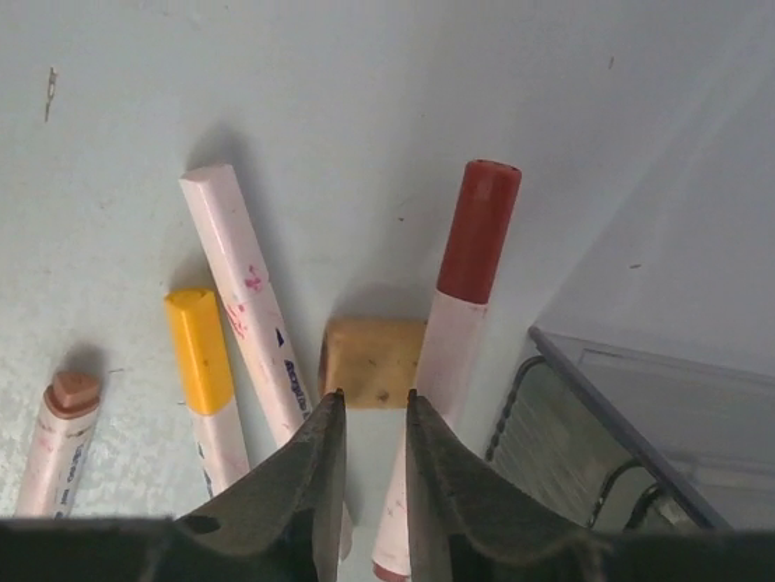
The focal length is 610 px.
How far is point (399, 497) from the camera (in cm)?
16.2
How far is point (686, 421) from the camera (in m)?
0.151
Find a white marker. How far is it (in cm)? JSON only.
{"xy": [213, 195], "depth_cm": 13.2}
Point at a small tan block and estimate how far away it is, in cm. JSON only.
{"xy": [370, 353], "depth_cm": 15.4}
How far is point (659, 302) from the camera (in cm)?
17.9
